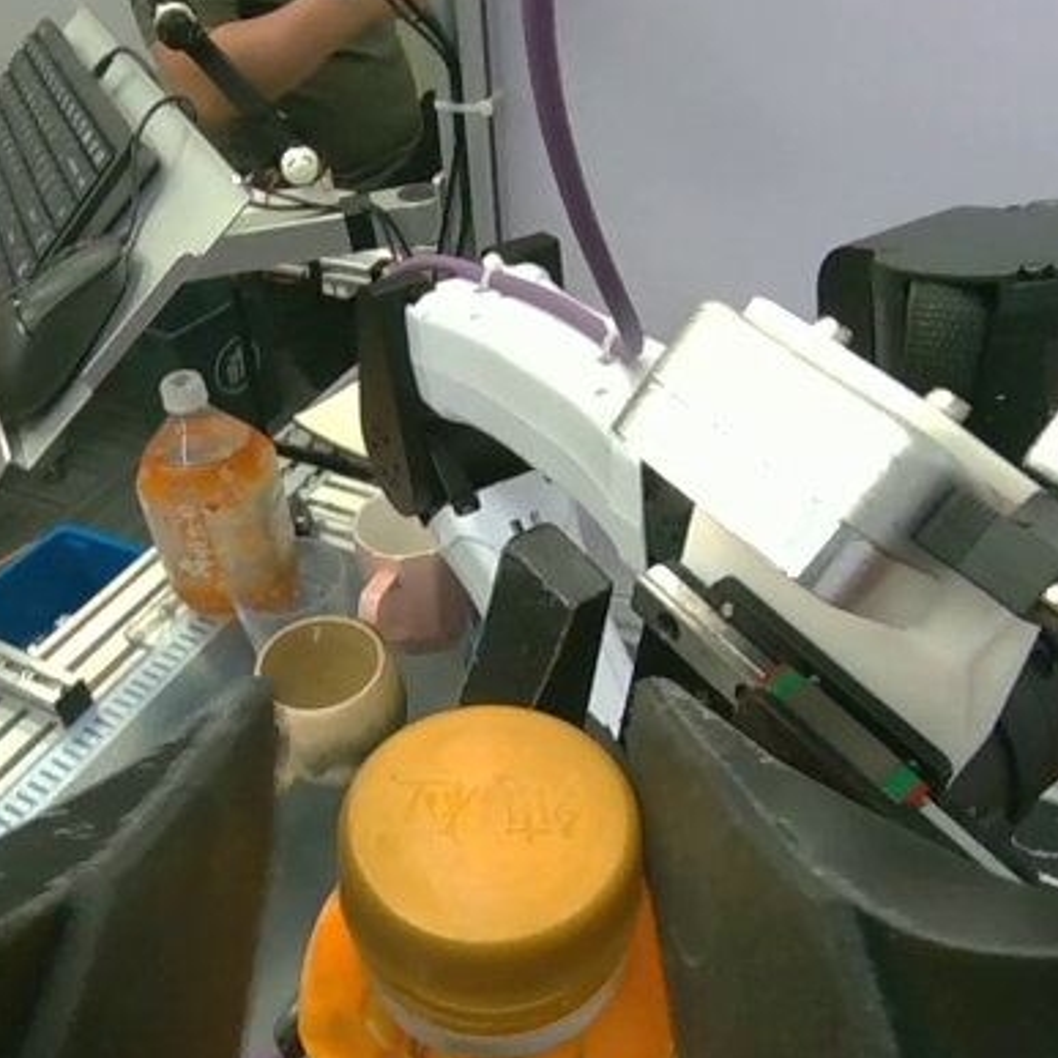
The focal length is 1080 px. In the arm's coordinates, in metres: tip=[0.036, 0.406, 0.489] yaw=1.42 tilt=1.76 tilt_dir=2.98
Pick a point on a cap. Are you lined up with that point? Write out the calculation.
Cap: at (490, 832)
Where the gripper would land if it went straight down: (446, 694)
Offset right in the picture ~ 0.005 m
Offset up in the picture ~ -0.022 m
Picture right, in the arm's axes = (cos(yaw), sin(yaw)) = (cos(1.42), sin(1.42)) = (0.150, 0.989)
Picture up, in the arm's axes = (-sin(yaw), cos(yaw)) = (-0.989, 0.150)
Move = offset right * picture right + offset up * picture up = 0.005 * (0.150, 0.989) + (-0.022) * (-0.989, 0.150) = (0.023, 0.002) m
Target = tip + move = (0.036, 0.406) + (0.023, 0.002) = (0.059, 0.408) m
Length of the move = sqrt(0.023**2 + 0.002**2) = 0.023 m
Lined up (within 0.02 m)? 0.023 >= 0.02, so no
